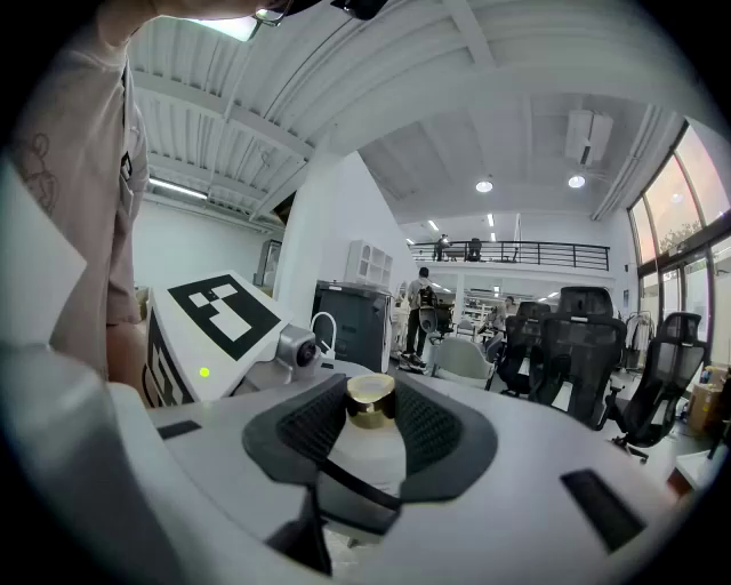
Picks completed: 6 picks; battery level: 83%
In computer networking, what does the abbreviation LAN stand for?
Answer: Local area network
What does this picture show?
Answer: A wide-angle view of a bright, white-walled workspace with black mesh office chairs, an upper level with a railing, and a gripper around a gold-topped object in front.
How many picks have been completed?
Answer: 6 picks
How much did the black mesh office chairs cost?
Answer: The photo can't tell me their price.
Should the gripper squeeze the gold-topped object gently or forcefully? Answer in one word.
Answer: Gently
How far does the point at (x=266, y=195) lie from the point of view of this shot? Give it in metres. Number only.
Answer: 2.40
